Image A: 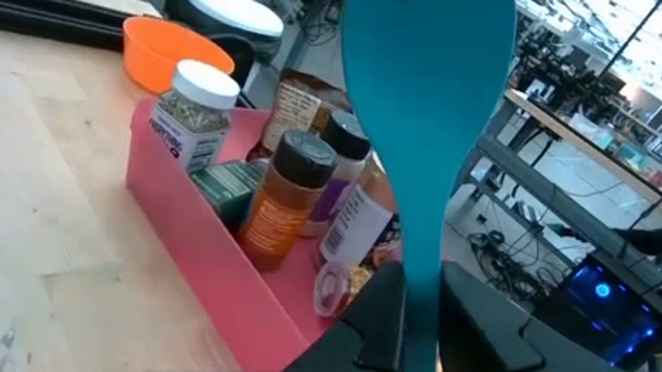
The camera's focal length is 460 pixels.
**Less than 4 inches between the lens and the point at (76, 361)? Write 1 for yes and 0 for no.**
0

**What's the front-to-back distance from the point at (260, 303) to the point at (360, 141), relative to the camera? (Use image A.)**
about 4.6 inches

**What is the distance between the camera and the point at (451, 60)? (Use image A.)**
about 3.2 inches

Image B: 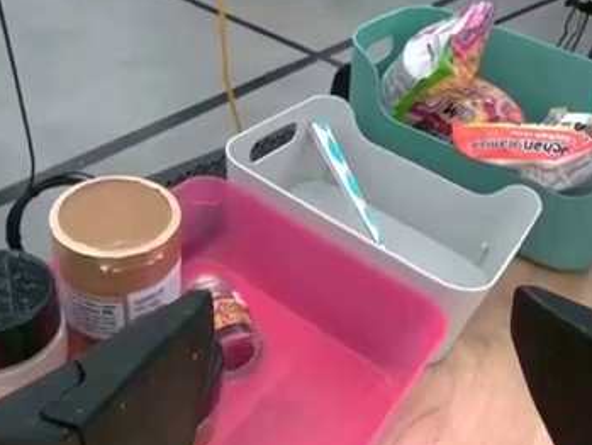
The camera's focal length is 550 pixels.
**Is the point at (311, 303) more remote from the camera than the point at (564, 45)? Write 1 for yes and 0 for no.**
0

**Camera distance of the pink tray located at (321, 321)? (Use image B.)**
about 14.2 inches

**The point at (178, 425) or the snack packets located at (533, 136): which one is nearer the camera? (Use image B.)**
the point at (178, 425)

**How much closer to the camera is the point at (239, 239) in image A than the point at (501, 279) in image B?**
2.7 inches

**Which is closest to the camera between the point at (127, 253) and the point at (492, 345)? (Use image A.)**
the point at (492, 345)

